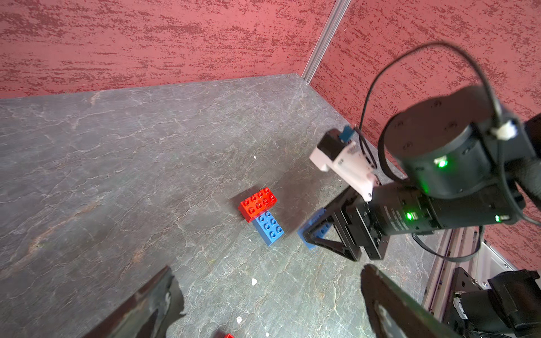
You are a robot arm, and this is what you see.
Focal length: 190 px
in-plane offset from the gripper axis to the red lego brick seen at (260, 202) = Left by 0.015 m and down by 0.113 m
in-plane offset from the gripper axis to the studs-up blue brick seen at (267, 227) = Left by 0.001 m and down by 0.148 m
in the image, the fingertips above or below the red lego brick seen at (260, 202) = Below
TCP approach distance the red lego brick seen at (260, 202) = 0.209 m
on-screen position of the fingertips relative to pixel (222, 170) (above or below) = Below
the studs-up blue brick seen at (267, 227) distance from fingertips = 0.241 m
